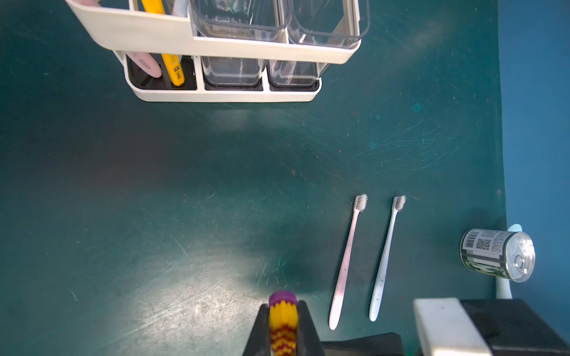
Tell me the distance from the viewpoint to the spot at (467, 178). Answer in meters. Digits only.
0.372
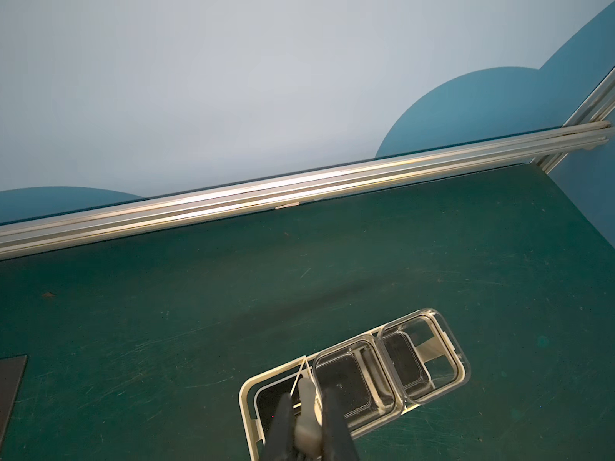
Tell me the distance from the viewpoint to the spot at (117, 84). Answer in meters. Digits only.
0.288
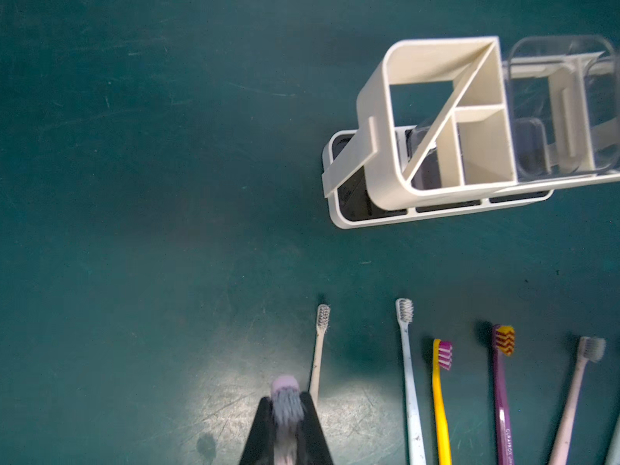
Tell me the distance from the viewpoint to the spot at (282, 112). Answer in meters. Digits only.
0.249
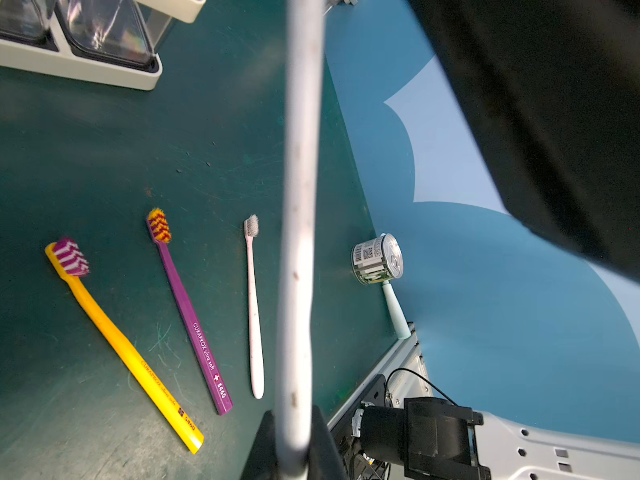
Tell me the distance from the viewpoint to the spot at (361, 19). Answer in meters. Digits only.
0.590
